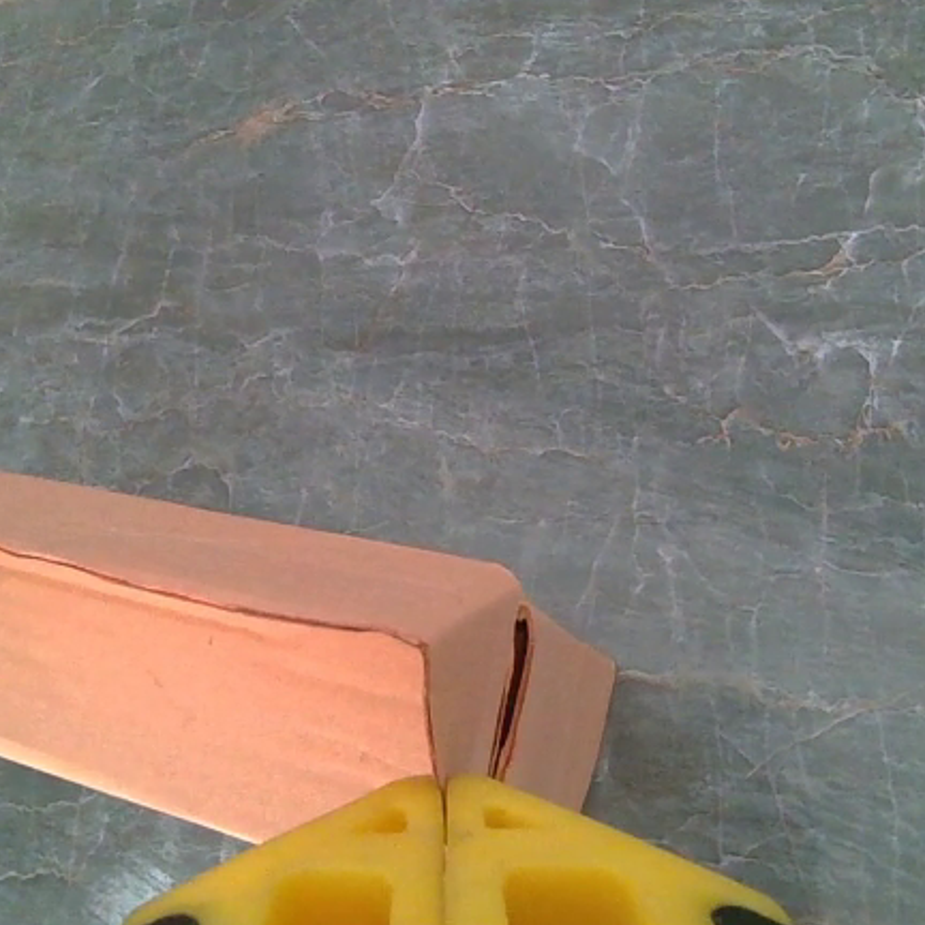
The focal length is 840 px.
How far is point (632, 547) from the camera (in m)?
0.21
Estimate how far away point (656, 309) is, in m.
0.23
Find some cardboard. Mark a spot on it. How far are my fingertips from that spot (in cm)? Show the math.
Where the fingertips would meet: at (448, 815), depth ≈ 9.3 cm
Cardboard: at (230, 673), depth ≈ 12.1 cm
Ahead = object depth - fingertip depth = 12.1 - 9.3 = 2.8 cm
Right of the fingertips ≈ -3.2 cm
Down from the fingertips ≈ -1.0 cm
Total distance = sqrt(ahead^2 + right^2 + down^2) = sqrt(2.8^2 + (-3.2)^2 + (-1.0)^2) = 4.4 cm
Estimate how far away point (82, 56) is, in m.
0.33
